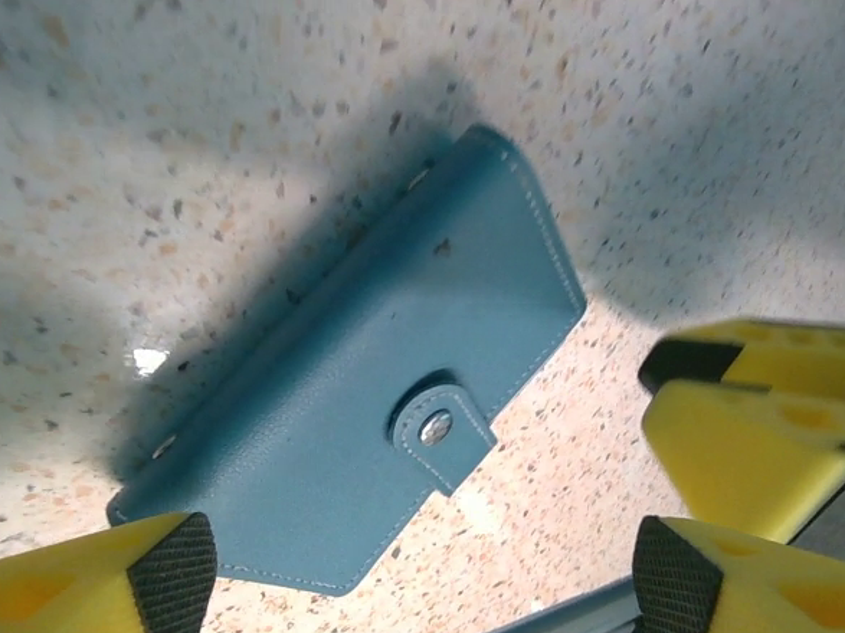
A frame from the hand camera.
What planar nudge makes the fingers point straight at the blue card holder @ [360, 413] (centimeters)? Answer in JSON. Positive means left and down.
Answer:
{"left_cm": 1.4, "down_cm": -0.4}
Along the direction of approach, how far does the blue card holder lie ahead of the tips (centimeters)? Answer in JSON.
Answer:
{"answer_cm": 3.1}
